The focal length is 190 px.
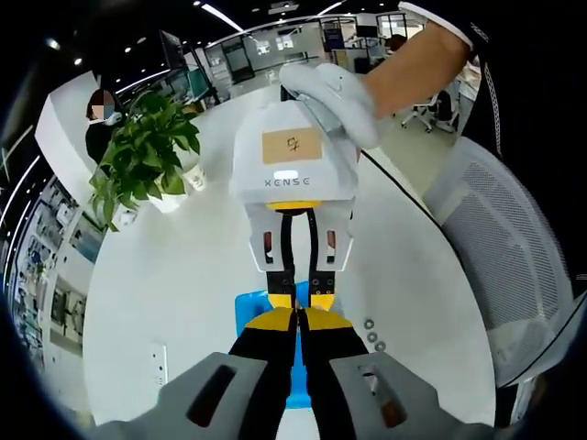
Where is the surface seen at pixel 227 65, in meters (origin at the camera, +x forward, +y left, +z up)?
(3.808, 1.892, 4.277)

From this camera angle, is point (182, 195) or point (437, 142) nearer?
point (182, 195)

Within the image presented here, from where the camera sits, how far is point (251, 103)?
1005 mm

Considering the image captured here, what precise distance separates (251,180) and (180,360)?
375 mm

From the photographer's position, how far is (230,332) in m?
0.268

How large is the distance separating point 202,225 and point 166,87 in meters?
6.170

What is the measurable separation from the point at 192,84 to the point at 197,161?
1145 mm

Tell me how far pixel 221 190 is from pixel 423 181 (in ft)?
4.871

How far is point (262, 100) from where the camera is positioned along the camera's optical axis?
992mm

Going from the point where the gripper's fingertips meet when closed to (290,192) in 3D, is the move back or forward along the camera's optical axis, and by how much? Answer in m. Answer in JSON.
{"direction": "back", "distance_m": 0.033}

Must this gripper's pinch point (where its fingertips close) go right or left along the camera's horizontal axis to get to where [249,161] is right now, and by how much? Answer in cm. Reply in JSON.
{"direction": "left", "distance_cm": 2.4}

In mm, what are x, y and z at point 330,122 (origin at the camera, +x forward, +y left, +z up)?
(83, -16, 47)

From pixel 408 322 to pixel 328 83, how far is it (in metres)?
0.297

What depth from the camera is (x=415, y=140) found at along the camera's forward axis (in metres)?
1.618

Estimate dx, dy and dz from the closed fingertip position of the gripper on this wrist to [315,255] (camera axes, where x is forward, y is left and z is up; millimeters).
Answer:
(41, -12, 30)

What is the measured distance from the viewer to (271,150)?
3.15 inches

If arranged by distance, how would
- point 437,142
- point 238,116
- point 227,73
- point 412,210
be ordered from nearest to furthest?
point 412,210
point 238,116
point 437,142
point 227,73

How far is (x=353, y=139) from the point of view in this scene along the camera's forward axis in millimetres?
85

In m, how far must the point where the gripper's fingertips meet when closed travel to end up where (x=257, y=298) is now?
0.160

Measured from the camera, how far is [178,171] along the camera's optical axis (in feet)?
1.319

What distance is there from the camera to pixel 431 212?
335 mm

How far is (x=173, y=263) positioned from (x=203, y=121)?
1073 millimetres

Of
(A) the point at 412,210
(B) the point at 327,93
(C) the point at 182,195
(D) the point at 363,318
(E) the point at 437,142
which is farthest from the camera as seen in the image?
(E) the point at 437,142

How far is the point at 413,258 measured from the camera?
10.84 inches

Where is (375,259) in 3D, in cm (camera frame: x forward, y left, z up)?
(29.3, -12.9, -6.4)

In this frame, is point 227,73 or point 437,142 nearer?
point 437,142

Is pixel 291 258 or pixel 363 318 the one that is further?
pixel 363 318
